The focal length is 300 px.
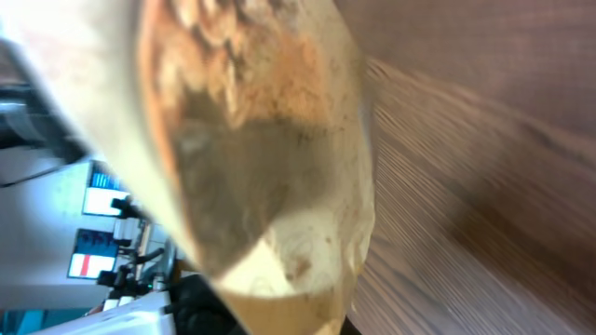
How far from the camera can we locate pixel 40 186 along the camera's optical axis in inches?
120.10

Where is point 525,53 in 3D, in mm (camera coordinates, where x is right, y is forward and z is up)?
(183, 237, 89)

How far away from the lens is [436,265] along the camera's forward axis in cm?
26.7

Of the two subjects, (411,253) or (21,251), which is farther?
(21,251)

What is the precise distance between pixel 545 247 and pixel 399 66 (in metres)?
0.23

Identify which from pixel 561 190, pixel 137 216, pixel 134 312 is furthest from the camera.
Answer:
pixel 137 216

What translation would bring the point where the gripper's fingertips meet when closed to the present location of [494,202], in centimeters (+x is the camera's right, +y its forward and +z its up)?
(15.7, 14.1, 0.6)

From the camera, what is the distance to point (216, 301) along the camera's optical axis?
0.38 meters

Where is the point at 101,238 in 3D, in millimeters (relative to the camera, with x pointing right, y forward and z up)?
(-2047, 3158, -766)

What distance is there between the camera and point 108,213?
3.09 meters

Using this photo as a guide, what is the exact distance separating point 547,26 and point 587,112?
0.251 ft

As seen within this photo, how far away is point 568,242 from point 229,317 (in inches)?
13.94

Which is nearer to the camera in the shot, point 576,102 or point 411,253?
point 576,102

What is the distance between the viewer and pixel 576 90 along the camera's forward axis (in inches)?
8.04

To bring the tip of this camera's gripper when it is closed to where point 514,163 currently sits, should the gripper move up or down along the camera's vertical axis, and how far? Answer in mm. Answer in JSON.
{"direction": "up", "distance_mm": 37}

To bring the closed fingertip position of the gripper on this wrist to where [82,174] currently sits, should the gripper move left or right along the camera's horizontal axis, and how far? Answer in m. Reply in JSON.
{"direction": "left", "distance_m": 2.176}

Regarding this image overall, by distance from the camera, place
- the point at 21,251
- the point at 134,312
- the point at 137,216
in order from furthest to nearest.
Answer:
the point at 21,251
the point at 137,216
the point at 134,312

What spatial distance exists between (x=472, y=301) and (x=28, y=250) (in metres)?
4.21

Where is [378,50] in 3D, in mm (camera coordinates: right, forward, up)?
(109, 392, 150)

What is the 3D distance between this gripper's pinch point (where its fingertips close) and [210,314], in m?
0.34

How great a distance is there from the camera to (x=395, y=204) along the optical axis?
0.32m

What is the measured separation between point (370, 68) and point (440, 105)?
13.4cm

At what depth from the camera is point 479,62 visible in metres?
0.27

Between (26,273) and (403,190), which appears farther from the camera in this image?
(26,273)

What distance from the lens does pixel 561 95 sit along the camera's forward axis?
0.21 m

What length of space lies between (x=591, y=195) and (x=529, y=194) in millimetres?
33

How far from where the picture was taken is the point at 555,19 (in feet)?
0.73
